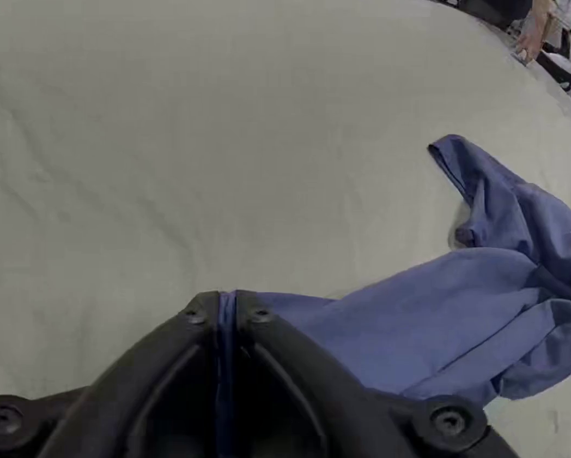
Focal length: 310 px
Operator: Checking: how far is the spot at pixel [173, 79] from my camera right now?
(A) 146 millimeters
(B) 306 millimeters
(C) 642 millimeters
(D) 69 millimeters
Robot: B
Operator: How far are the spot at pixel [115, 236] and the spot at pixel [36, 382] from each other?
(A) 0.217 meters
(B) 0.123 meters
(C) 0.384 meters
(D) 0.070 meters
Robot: B
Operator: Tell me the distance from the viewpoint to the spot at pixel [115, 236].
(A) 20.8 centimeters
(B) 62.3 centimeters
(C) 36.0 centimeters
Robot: A
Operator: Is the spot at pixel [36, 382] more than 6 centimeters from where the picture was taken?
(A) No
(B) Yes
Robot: B
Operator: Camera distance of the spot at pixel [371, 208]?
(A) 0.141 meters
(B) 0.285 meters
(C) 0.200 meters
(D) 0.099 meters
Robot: B
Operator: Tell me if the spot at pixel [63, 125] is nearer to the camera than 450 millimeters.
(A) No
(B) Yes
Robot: B
